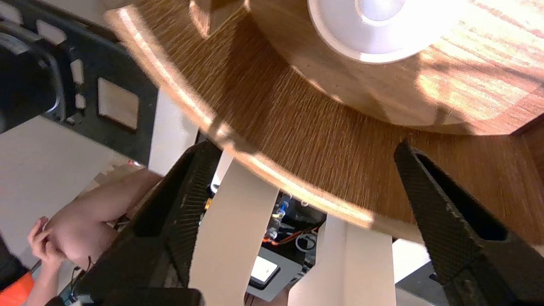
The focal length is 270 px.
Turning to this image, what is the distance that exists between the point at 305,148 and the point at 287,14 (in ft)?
0.35

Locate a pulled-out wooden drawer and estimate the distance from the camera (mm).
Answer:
(297, 128), 216 mm

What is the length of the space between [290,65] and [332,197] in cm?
12.3

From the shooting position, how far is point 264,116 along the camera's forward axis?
0.666ft

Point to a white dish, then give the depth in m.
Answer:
[374, 25], 0.150 m

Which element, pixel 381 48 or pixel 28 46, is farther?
pixel 28 46

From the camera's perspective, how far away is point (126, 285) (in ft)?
0.19

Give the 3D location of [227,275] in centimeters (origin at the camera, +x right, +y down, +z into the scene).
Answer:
(-2.8, 7.3, 16.6)

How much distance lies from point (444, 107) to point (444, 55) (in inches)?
1.82

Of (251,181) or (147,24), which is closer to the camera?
(147,24)

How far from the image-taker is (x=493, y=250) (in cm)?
6.7

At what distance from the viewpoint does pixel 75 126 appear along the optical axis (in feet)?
1.19

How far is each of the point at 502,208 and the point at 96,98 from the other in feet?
1.33

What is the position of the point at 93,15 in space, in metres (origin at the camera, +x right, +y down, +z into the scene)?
(-0.201, -0.155, 0.302)

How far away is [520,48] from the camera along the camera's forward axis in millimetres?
183

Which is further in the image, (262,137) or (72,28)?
(72,28)

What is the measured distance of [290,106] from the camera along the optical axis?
0.732ft

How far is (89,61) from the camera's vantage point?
0.30 m

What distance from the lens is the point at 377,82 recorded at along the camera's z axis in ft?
0.76
